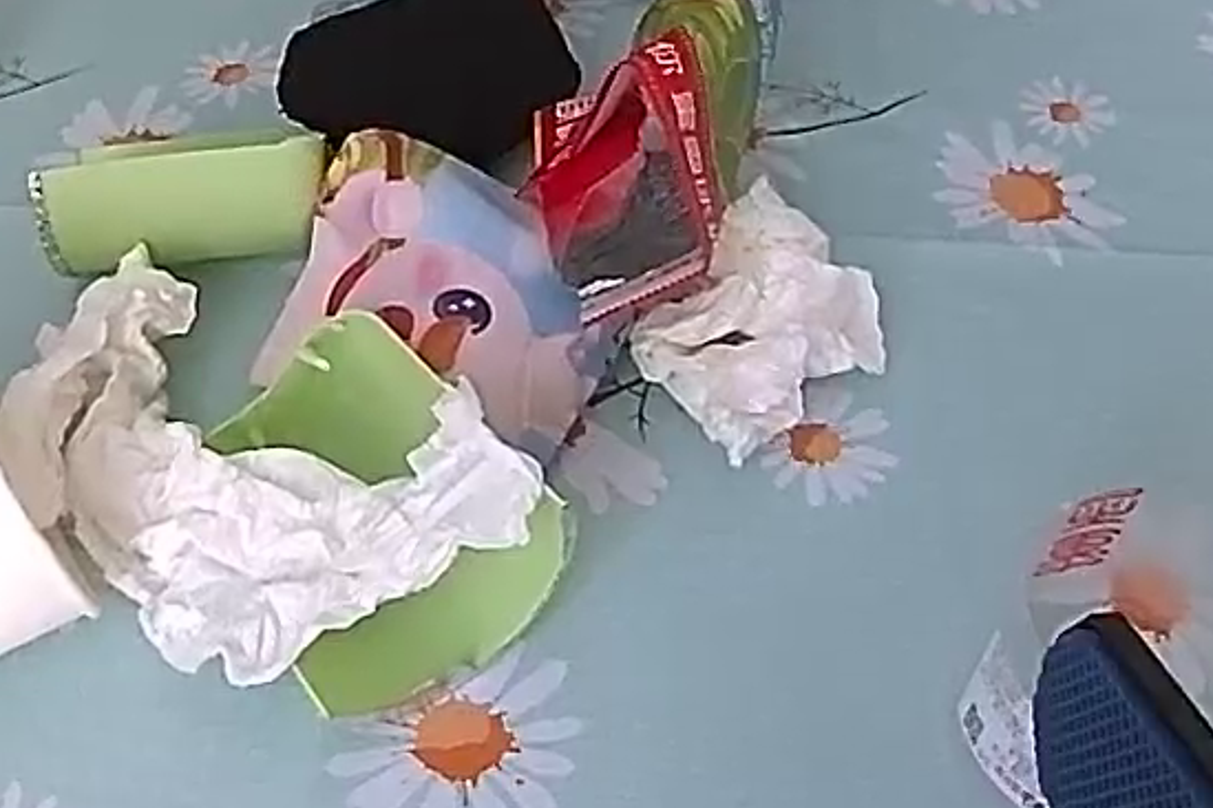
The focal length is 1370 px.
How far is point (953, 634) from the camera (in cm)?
31.9
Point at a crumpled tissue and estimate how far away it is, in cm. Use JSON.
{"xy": [266, 502], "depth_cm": 31.6}
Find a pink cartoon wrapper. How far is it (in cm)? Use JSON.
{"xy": [431, 314], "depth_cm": 36.2}
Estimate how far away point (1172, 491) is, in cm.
34.4
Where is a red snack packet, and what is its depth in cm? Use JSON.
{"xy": [630, 204], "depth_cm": 33.9}
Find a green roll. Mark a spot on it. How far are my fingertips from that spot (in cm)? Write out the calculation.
Where the fingertips would meet: at (476, 601), depth: about 13.1 cm
Green roll: at (177, 204), depth: about 37.9 cm
Ahead = object depth - fingertip depth = 37.9 - 13.1 = 24.8 cm
Right of the fingertips: about -8.5 cm
Down from the fingertips: about -4.7 cm
Distance = sqrt(ahead^2 + right^2 + down^2) = sqrt(24.8^2 + (-8.5)^2 + (-4.7)^2) = 26.6 cm
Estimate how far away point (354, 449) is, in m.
0.327
